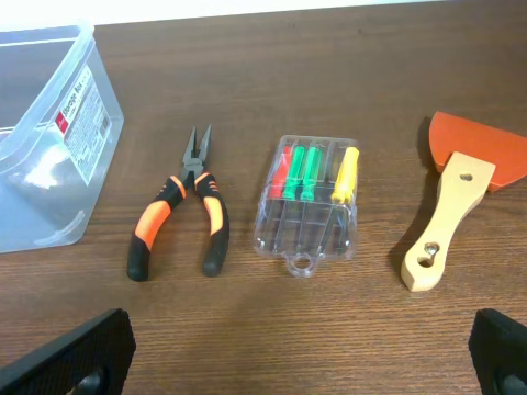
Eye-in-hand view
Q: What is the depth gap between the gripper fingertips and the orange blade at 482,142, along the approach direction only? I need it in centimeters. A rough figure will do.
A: 23 centimeters.
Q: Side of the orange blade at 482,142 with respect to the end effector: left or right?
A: Right.
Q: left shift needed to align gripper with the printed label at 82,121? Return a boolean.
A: True
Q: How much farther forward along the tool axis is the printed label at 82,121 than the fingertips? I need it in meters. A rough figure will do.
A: 0.20 meters.
